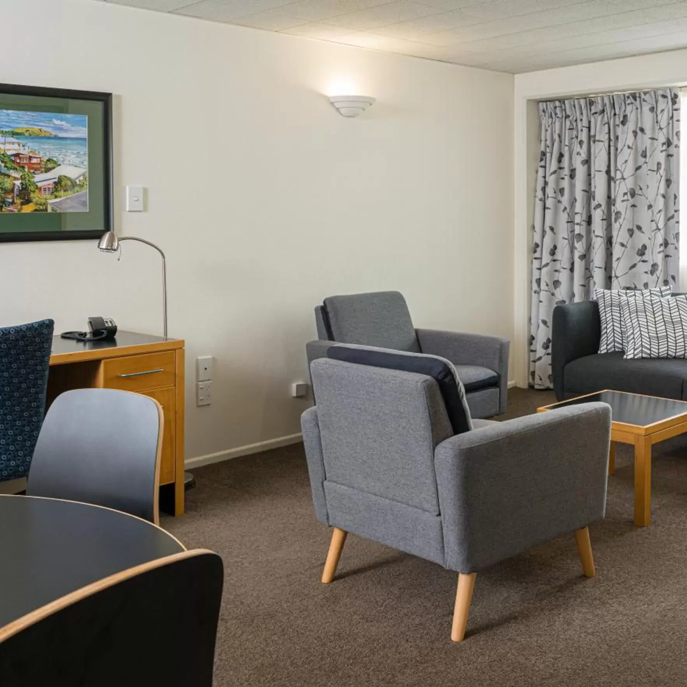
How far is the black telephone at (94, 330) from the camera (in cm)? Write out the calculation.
Edge pixels: (60, 333), (117, 331)
Actual span parallel to the image plane ≈ 25.0 cm
Span in the image = √((117 − 60)² + (333 − 331)²) = 57 px
Focal length ≈ 970 px
Distance = focal length × actual span / span in the image = 970 × 25.0 / 57 = 425.4 cm
